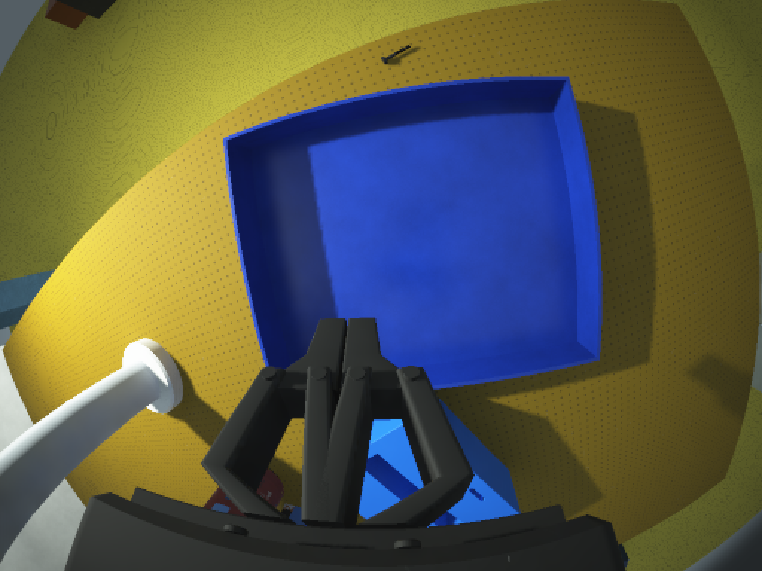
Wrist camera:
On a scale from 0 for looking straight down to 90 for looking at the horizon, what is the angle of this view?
About 13 deg
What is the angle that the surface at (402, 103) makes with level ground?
About 89 deg
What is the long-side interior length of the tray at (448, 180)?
About 247 mm
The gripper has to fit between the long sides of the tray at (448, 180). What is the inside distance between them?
About 200 mm
